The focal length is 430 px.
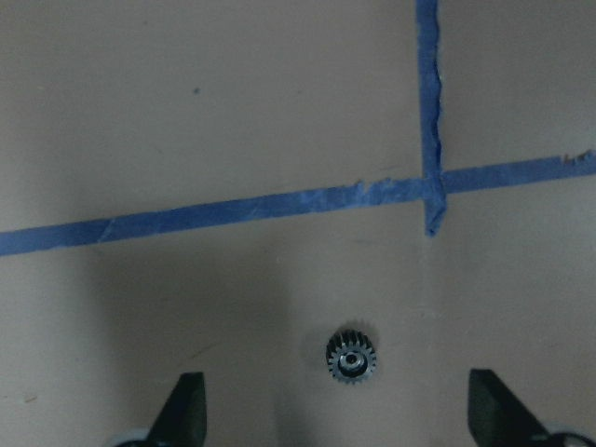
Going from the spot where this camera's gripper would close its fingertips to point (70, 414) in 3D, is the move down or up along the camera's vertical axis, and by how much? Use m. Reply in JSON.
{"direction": "down", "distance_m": 0.030}

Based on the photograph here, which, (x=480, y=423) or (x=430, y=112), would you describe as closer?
(x=480, y=423)

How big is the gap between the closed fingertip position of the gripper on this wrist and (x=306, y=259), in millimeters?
50

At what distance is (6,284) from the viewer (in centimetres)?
18.3

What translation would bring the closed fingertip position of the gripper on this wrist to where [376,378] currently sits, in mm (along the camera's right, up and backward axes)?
(23, -13, -39)

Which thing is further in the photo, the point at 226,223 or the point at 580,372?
the point at 580,372

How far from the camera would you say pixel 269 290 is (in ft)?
0.616

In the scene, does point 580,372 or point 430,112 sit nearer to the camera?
point 430,112

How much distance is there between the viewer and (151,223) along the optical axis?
179 millimetres

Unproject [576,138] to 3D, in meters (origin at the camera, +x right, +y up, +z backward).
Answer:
(0.114, 0.036, -0.178)

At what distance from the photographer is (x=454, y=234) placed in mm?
185

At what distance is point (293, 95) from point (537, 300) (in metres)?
0.140

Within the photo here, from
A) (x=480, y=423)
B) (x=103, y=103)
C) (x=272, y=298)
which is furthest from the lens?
(x=272, y=298)

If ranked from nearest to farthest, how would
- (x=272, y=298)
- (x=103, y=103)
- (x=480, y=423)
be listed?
1. (x=480, y=423)
2. (x=103, y=103)
3. (x=272, y=298)

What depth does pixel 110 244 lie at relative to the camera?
0.181 meters

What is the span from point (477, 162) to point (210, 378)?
0.491 feet

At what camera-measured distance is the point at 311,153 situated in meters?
0.175

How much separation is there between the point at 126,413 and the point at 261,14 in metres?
0.182

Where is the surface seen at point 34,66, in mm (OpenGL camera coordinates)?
(-101, 61, -164)

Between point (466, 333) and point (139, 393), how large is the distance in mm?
151

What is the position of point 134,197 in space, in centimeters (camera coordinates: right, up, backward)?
(-6.8, 1.1, -17.7)

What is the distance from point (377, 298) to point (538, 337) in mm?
78

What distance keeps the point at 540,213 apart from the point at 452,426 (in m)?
0.108

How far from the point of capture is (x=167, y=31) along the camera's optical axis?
0.536 ft

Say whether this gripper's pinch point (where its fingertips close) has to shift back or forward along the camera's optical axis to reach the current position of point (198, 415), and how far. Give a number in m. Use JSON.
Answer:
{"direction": "back", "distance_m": 0.023}

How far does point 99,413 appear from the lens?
198mm

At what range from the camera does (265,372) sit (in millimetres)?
196
